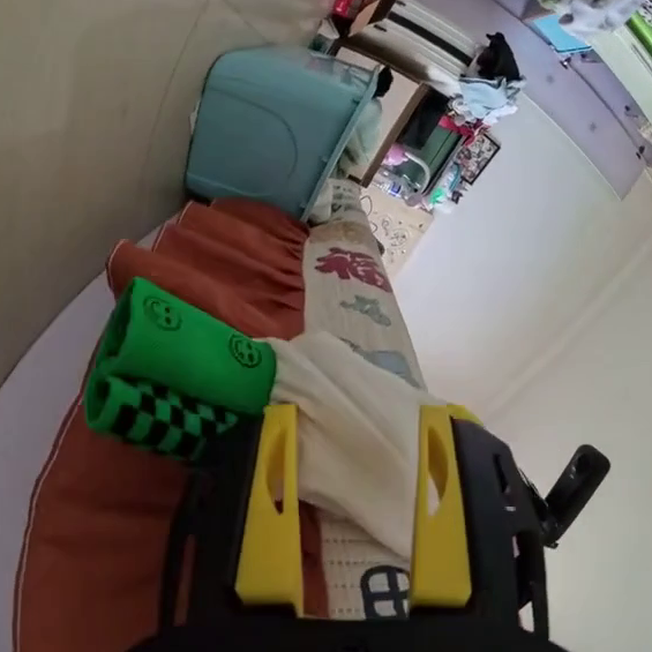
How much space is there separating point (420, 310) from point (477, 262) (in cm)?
59.2

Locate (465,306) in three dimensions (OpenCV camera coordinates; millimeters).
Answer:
(1125, -192, 2504)

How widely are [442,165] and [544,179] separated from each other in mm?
950

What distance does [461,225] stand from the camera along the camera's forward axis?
217.1 centimetres

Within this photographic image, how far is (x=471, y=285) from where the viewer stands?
2402 mm

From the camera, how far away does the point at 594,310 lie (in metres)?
2.321

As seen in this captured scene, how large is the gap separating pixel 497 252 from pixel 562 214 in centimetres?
62.5

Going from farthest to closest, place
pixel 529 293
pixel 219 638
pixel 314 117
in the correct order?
pixel 529 293 → pixel 314 117 → pixel 219 638

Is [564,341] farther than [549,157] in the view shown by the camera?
Yes

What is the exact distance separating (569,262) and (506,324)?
77.7cm

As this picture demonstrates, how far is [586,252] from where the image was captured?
215.0 cm

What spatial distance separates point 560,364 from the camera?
7.989 feet

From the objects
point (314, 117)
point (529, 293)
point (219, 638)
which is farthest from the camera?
point (529, 293)

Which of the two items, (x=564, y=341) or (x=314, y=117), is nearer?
(x=314, y=117)

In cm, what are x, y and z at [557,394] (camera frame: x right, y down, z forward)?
(201.9, 50.7, 232.3)

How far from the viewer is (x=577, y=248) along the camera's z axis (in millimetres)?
2144

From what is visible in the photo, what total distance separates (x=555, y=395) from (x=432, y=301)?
1399mm

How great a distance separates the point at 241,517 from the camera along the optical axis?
7.0cm

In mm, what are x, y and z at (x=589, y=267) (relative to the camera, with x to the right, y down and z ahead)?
(2199, -627, 2213)

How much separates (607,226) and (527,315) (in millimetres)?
1066

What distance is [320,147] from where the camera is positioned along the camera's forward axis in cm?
60.4

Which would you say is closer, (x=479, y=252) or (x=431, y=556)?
(x=431, y=556)

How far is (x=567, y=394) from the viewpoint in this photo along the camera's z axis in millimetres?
2241
